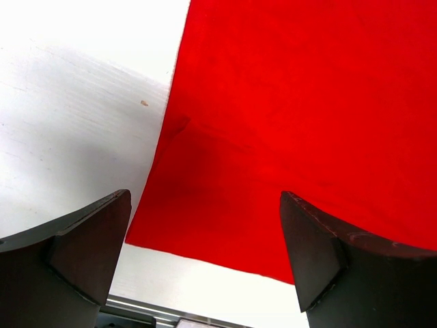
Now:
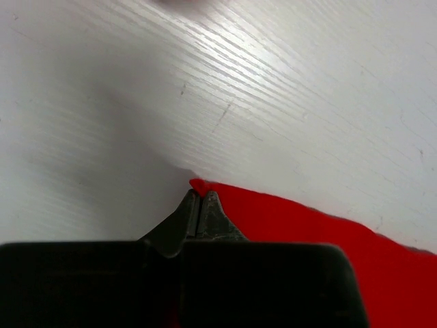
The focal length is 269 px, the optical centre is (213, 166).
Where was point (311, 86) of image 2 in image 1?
out of view
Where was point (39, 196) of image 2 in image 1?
out of view
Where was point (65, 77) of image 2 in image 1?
out of view
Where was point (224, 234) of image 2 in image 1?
on the gripper
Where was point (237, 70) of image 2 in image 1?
out of view
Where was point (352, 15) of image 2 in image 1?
out of view
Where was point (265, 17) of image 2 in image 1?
out of view
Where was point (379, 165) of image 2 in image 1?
out of view
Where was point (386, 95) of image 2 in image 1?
out of view
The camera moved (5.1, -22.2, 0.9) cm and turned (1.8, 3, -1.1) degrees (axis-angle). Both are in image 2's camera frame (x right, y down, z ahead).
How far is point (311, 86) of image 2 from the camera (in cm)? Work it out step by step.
Match in image 1: out of view, so can't triangulate
Estimated depth ~ 14.4 cm
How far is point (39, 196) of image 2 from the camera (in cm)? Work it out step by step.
Match in image 1: out of view, so can't triangulate
Estimated depth ~ 14.1 cm
